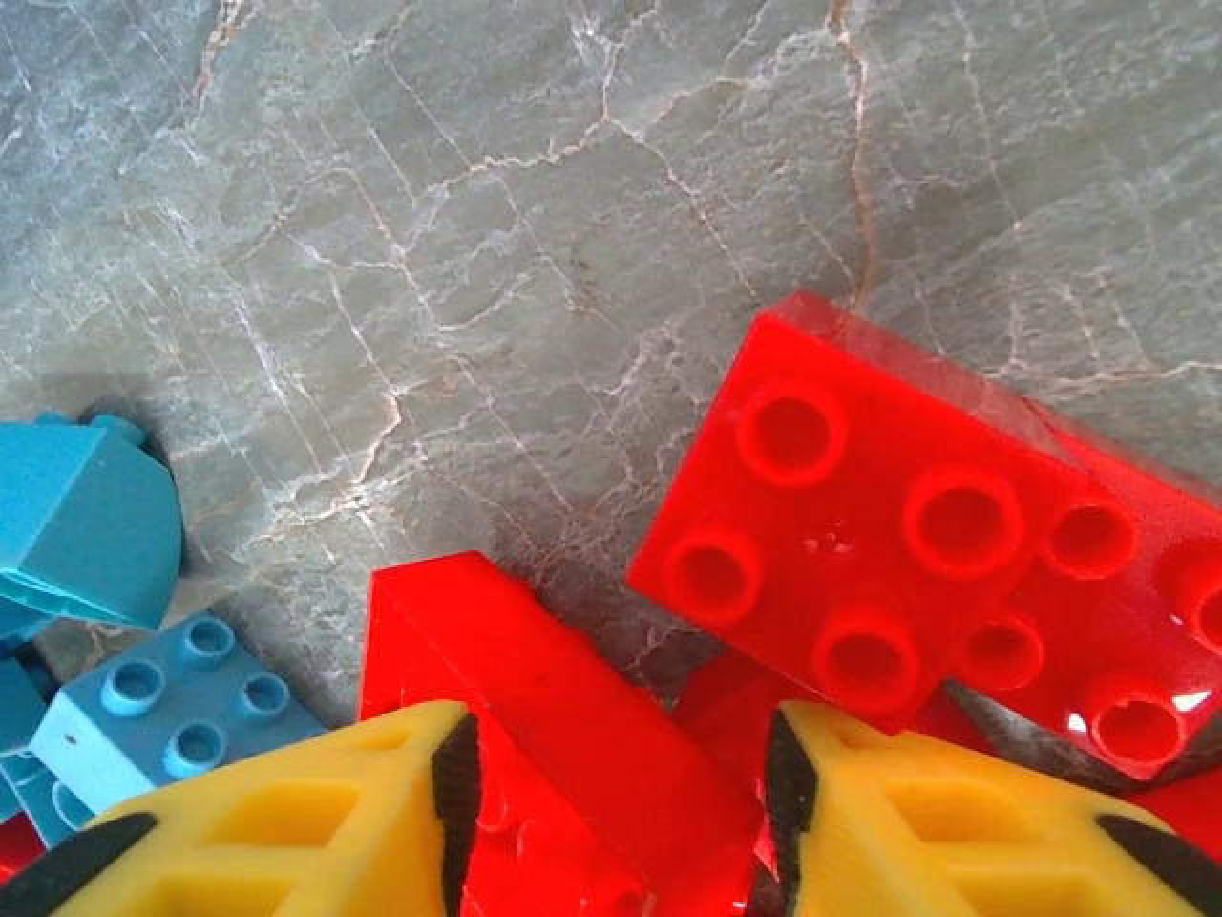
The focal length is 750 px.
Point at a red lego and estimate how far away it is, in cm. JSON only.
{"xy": [867, 491], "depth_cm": 7.0}
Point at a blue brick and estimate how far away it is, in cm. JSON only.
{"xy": [58, 812], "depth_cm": 15.7}
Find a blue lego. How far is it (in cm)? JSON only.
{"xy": [184, 705], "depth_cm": 13.8}
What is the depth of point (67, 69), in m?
0.132
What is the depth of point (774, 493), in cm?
7.2
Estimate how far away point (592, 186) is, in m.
0.107
